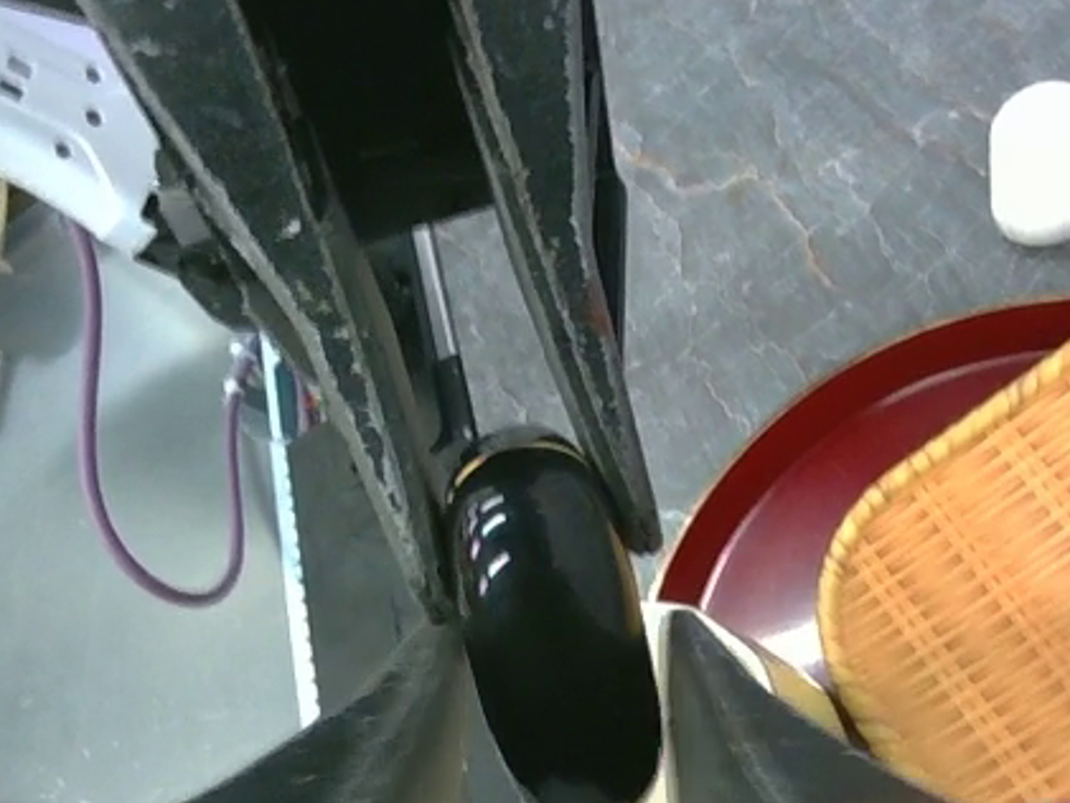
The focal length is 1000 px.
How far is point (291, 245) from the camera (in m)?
0.122
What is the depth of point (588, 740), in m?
0.121
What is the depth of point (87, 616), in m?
0.599
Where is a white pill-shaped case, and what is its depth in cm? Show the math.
Location: (1048, 158)
Edges: (1048, 82), (1048, 245)
Apparent span = 245 - 82 = 163 px
Actual span: about 6.3 cm
Depth = focal length * actual span / apparent span = 1000 * 6.3 / 163 = 38.7 cm
